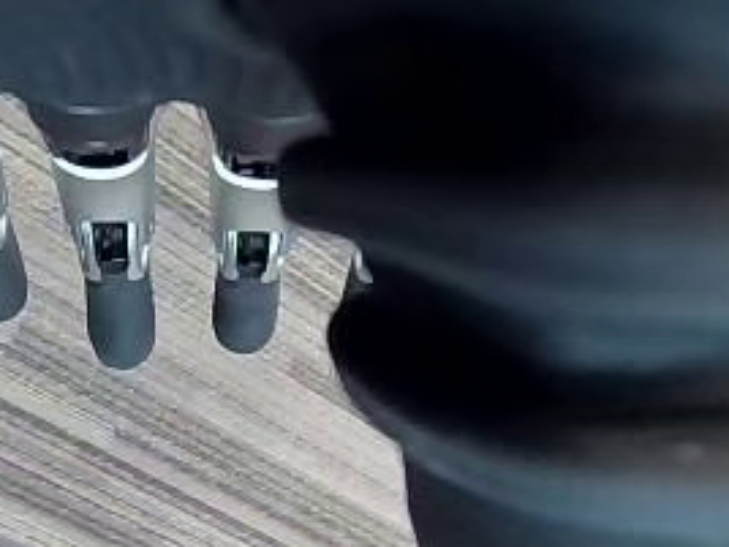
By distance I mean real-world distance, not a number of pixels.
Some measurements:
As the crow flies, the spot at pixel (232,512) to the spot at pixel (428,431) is 55.8 centimeters.
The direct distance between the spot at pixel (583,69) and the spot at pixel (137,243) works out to 13.5 centimeters.
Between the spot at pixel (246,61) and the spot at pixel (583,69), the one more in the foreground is the spot at pixel (583,69).
